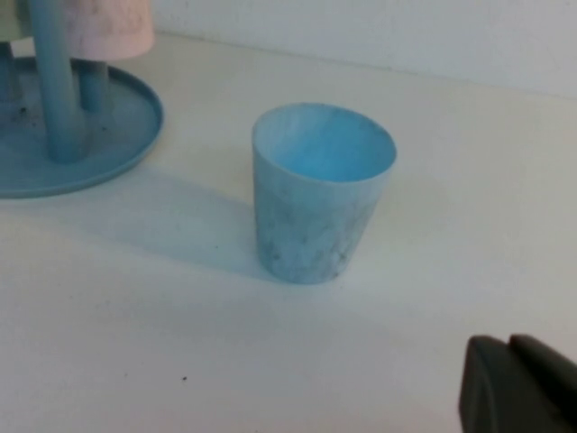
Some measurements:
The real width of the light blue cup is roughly 69 mm.
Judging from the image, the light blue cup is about 107 mm long.
